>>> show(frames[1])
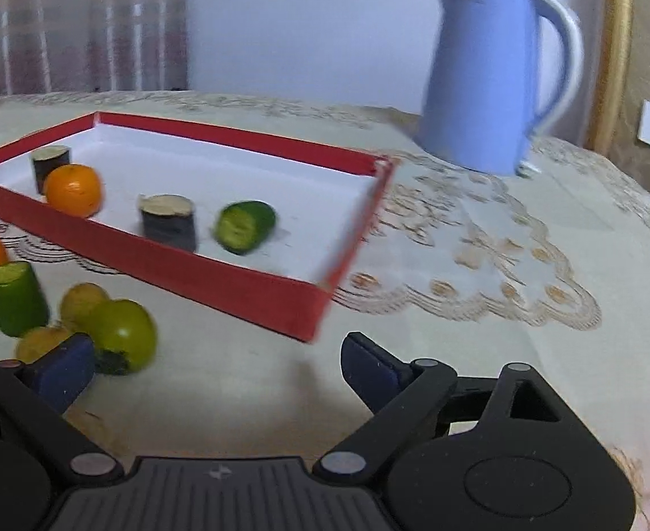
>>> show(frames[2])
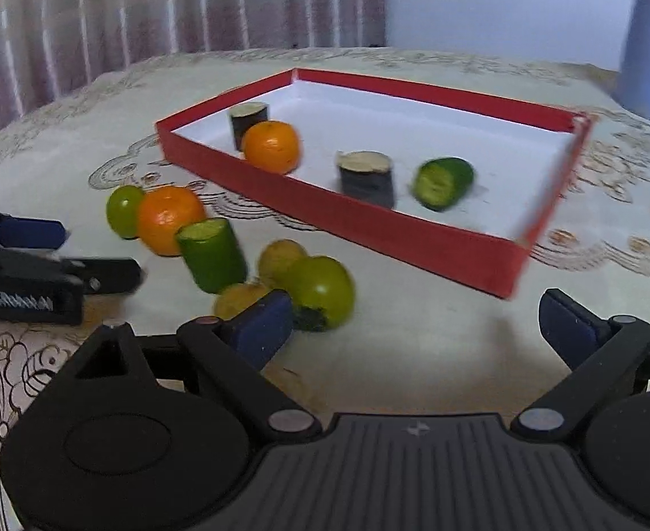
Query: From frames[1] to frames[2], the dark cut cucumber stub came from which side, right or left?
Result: left
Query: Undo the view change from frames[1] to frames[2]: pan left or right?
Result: right
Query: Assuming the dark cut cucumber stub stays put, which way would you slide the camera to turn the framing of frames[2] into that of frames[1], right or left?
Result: right
